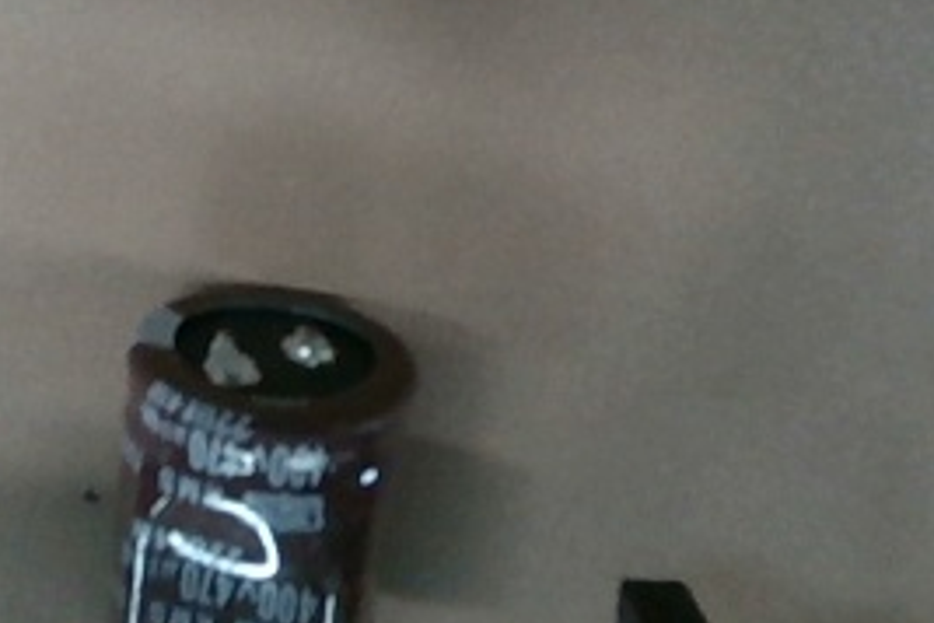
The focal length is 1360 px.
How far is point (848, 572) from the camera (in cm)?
16.6
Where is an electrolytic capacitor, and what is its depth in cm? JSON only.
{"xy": [246, 593], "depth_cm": 13.7}
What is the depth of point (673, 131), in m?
0.15
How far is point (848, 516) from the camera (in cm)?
16.3
